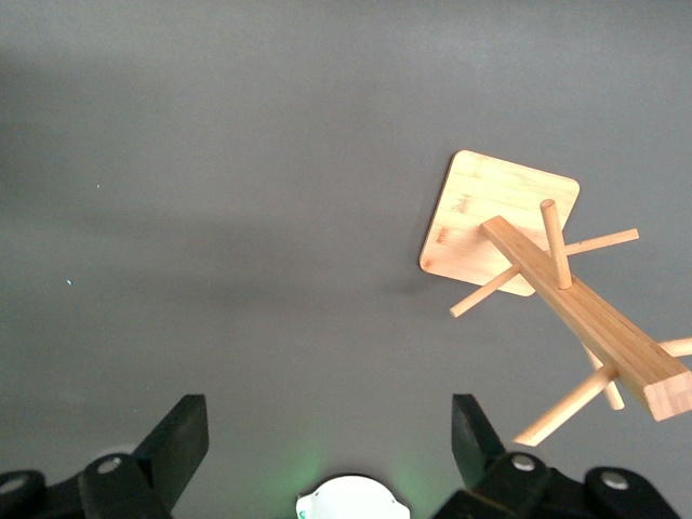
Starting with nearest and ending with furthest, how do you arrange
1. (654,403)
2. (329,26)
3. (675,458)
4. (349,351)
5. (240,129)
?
(654,403) < (329,26) < (240,129) < (349,351) < (675,458)

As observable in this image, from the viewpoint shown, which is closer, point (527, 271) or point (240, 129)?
point (527, 271)

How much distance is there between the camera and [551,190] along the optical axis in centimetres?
50.8

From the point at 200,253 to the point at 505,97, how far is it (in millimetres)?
432

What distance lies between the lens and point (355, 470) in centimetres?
67.7

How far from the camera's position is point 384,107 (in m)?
0.496

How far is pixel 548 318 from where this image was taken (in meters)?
0.578

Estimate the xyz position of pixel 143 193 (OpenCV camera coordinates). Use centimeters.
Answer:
(-26.7, -8.9, 54.1)

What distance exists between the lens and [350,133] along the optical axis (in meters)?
0.508

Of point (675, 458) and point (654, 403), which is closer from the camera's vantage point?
point (654, 403)

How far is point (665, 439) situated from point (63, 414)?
0.944m

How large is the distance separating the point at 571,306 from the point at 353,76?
34.7 centimetres

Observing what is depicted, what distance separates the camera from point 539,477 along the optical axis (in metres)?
0.099

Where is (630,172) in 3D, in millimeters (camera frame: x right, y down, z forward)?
(347, -109, 510)

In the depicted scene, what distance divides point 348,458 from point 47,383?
0.487 meters

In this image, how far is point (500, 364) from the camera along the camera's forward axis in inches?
23.81

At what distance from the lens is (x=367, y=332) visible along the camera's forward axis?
0.595m

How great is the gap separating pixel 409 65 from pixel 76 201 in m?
0.459

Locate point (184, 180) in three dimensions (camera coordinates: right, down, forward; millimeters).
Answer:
(-211, -104, 534)

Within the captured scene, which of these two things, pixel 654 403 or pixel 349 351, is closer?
pixel 654 403

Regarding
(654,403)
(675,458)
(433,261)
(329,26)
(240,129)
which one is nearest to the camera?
(654,403)

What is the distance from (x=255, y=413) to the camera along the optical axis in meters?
0.648
